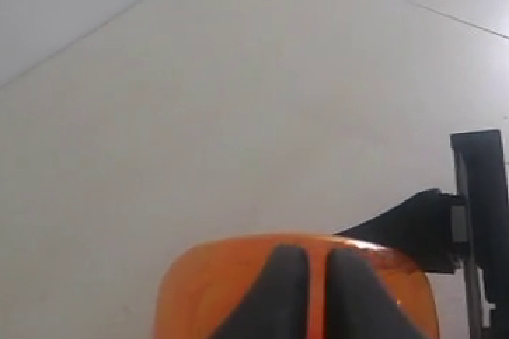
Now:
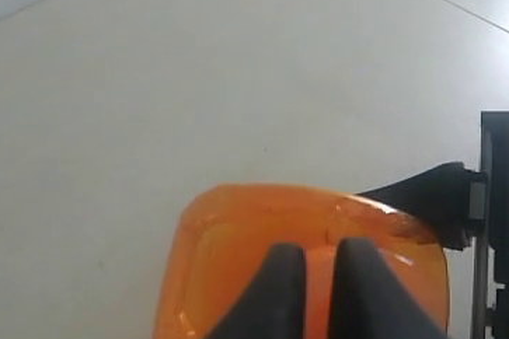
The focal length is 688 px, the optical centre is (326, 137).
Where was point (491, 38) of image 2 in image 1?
[492, 47]
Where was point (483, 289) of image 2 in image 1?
[477, 309]
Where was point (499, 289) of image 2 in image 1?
[492, 309]
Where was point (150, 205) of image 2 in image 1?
[162, 256]
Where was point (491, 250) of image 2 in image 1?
[479, 270]
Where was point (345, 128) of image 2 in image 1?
[348, 155]
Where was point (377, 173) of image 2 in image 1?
[384, 196]
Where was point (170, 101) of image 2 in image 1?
[173, 151]
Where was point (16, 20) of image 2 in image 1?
[18, 91]
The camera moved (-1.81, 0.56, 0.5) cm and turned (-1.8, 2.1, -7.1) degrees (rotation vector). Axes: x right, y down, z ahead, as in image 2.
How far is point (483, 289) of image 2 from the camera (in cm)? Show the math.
Same point in image 1: (477, 309)
Lens distortion: small
Without the rotation = (477, 309) rotated by (1.8, -2.1, 7.1) degrees = (429, 301)
Parallax in x = 429 - 483 = -54 px
Pixels from centre = 429 - 326 = 103 px
Depth = (focal length * move right - pixels from centre * move ahead) / parallax = (688 * (-1.81) - 103 * 0.5) / (-54) = (-1245.28 - 51.5) / (-54) = -1296.78 / (-54) = 24.0 cm
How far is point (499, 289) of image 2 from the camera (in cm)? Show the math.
Same point in image 1: (492, 309)
Lens distortion: small
Without the rotation = (492, 309) rotated by (1.8, -2.1, 7.1) degrees = (444, 302)
Parallax in x = 444 - 499 = -55 px
Pixels from centre = 444 - 326 = 118 px
Depth = (focal length * move right - pixels from centre * move ahead) / parallax = (688 * (-1.81) - 118 * 0.5) / (-55) = (-1245.28 - 59) / (-55) = -1304.28 / (-55) = 23.7 cm
